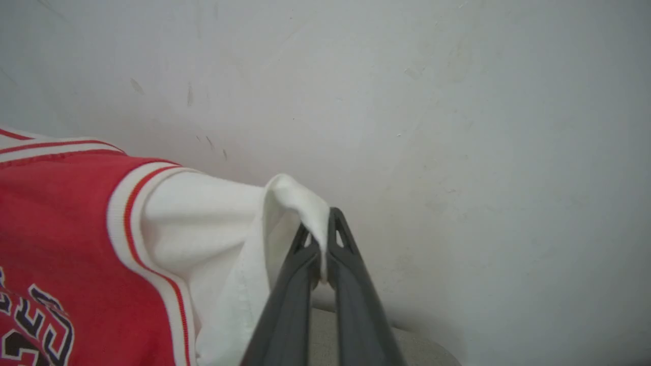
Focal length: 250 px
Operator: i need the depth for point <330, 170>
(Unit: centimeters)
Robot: It's about 28.5 cm away.
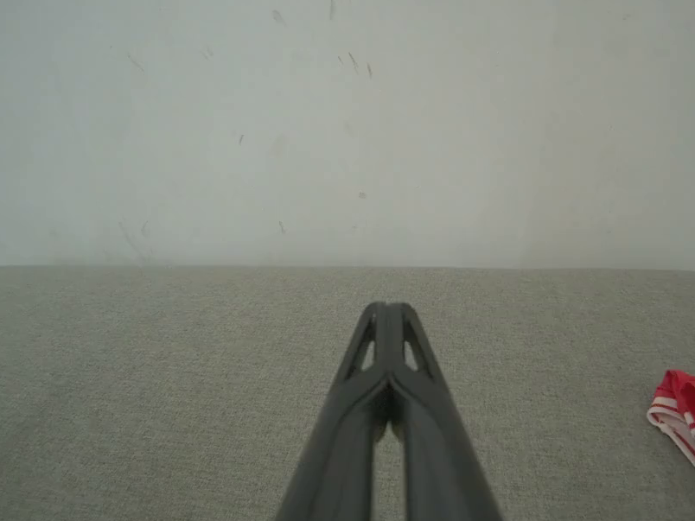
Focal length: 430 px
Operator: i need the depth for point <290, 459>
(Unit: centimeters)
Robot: It's about 25.9 cm away.
